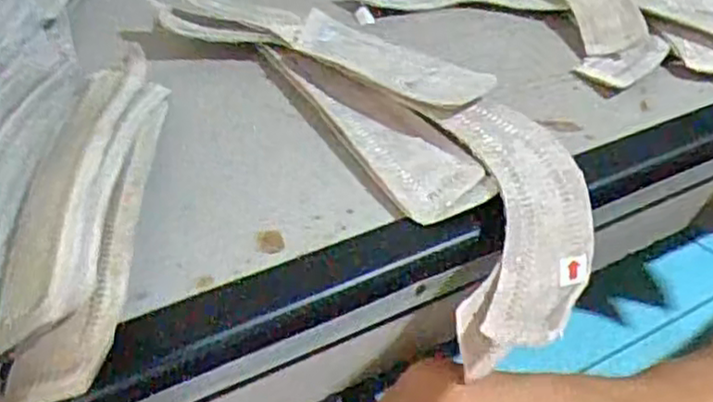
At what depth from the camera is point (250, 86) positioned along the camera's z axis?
294 mm

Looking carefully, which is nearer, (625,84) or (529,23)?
(625,84)

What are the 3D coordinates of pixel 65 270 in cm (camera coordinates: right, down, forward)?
(-7.0, 1.7, 17.9)

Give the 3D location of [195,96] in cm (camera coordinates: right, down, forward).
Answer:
(-6.2, -4.0, 28.6)

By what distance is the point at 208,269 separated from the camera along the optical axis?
0.21 m

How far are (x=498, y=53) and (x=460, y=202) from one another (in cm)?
11.8

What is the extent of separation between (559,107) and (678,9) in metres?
0.09

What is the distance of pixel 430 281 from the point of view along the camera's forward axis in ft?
0.73

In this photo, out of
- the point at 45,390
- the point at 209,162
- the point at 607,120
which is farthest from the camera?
the point at 607,120

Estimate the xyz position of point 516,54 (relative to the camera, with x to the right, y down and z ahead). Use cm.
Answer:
(6.9, -6.3, 32.1)

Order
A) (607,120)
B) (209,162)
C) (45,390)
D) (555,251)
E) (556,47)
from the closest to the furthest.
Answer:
(45,390) → (555,251) → (209,162) → (607,120) → (556,47)

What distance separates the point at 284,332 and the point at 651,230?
0.16 meters

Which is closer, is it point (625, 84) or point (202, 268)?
point (202, 268)

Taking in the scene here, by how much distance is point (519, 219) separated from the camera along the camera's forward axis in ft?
0.71

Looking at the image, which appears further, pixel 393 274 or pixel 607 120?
pixel 607 120

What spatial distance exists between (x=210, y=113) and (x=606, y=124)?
149mm

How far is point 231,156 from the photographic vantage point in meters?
0.26

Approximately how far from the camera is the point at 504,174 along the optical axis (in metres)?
0.23

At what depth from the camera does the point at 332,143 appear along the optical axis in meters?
0.26

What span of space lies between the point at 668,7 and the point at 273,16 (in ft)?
0.58

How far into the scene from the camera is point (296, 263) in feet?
0.70

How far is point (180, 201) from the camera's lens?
232 mm

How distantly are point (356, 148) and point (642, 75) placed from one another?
0.13m
